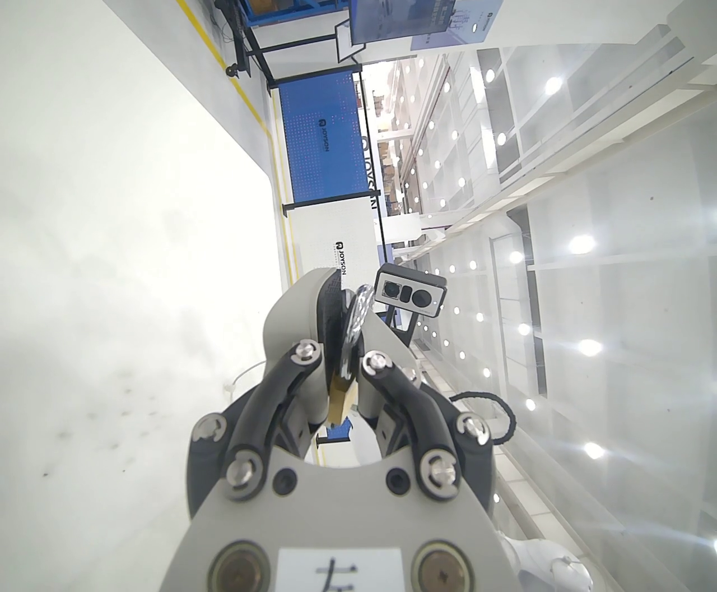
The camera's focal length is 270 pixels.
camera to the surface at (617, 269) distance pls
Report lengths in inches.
I'd say 173.2 inches.

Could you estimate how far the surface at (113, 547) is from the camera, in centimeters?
Looks like 18.0 centimeters.

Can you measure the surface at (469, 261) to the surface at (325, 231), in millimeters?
Looks like 6213 millimeters.

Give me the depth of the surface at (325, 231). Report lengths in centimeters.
I'd say 303.9 centimeters.

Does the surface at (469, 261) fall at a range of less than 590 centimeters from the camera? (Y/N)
N

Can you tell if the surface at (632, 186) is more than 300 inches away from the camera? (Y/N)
N

